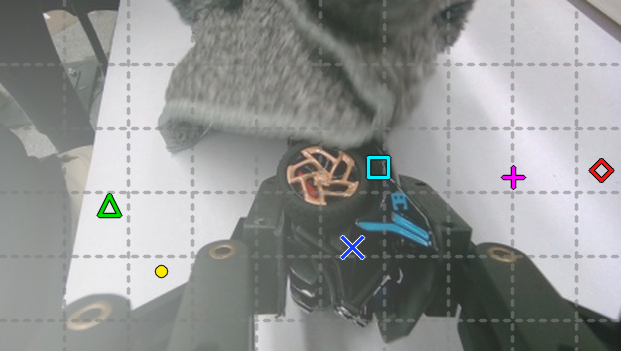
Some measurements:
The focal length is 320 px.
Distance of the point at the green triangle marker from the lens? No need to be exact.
149 mm.
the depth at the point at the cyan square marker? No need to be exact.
It's 86 mm away.
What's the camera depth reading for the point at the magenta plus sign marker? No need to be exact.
149 mm from the camera.
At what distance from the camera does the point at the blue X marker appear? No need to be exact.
Close to 77 mm.
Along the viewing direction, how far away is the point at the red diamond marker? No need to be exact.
Maybe 149 mm.
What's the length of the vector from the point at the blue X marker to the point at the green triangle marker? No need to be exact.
I'd say 127 mm.
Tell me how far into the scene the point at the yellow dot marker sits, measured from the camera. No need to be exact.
About 131 mm from the camera.
